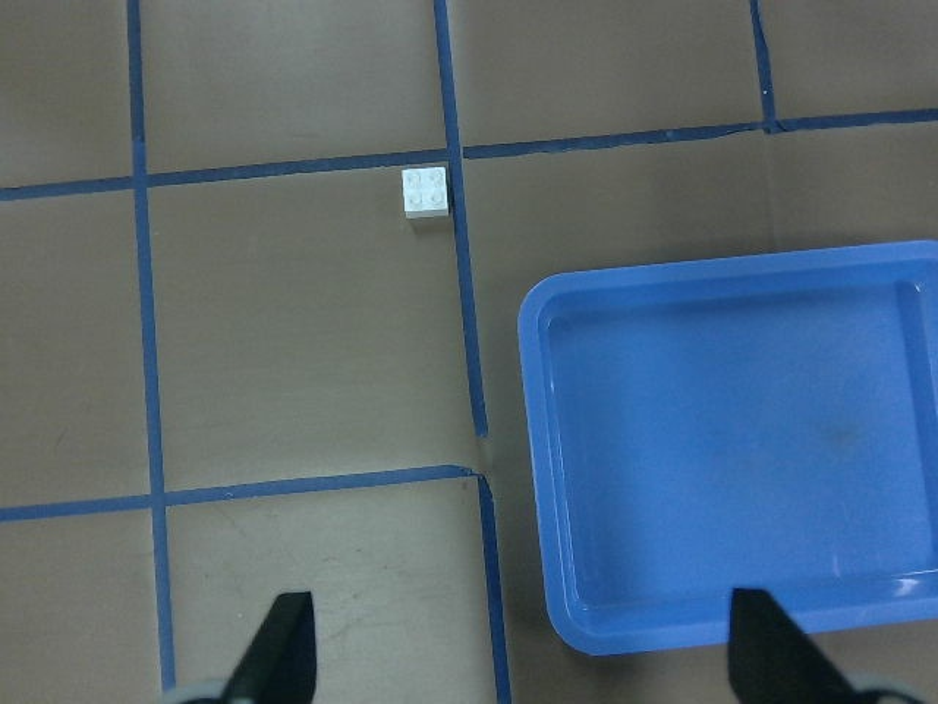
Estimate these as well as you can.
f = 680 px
- Would moving the gripper 80 cm in its pointing direction leave it still before the tray at [733, 442]? (Y/N)
= N
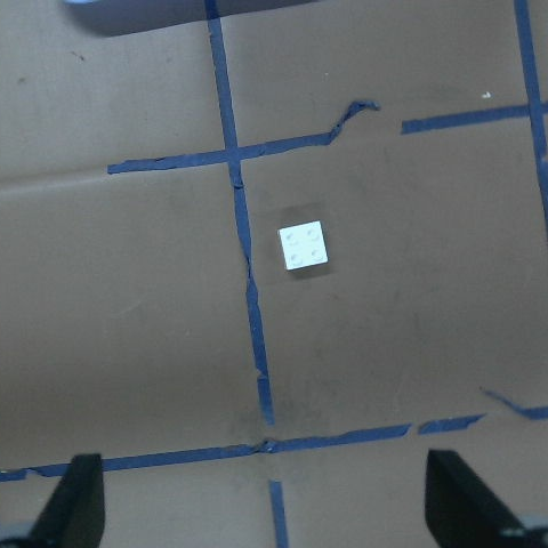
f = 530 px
- Would moving the gripper 10 cm in its pointing direction leave it still before the block? (Y/N)
= Y
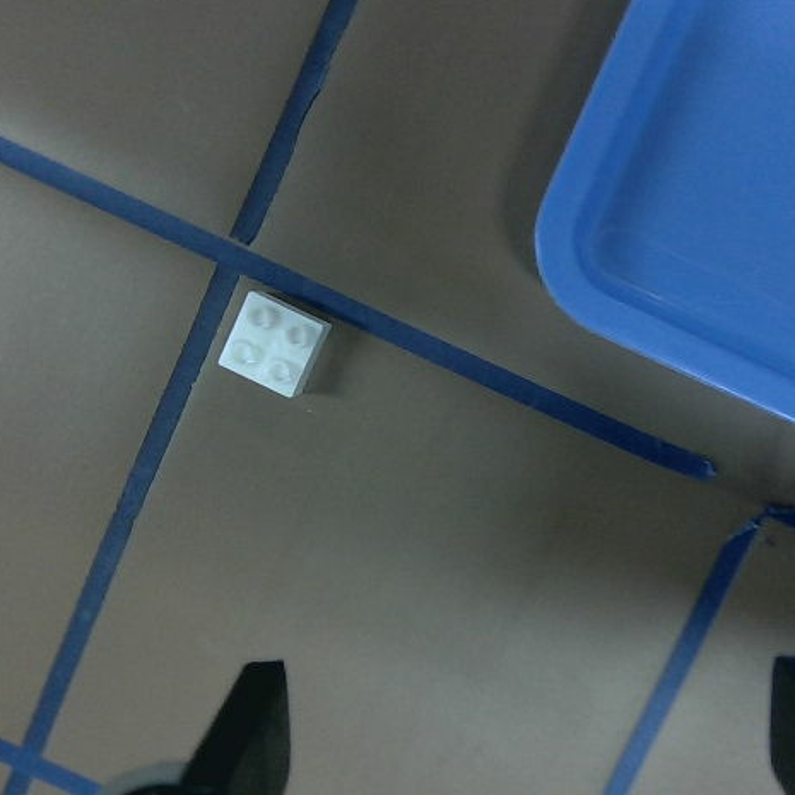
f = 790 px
- Would moving the gripper 20 cm in its pointing direction leave it still before the block? (Y/N)
= N
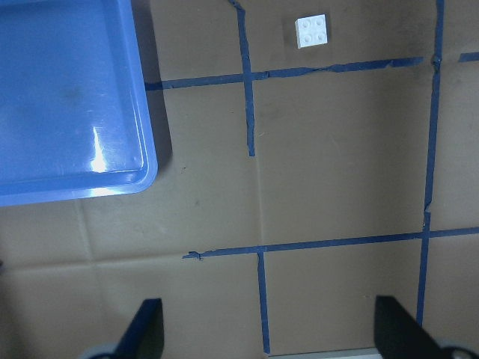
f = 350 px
- Would moving the gripper 10 cm in its pointing direction leave it still before the tray at [68, 90]? (Y/N)
= Y
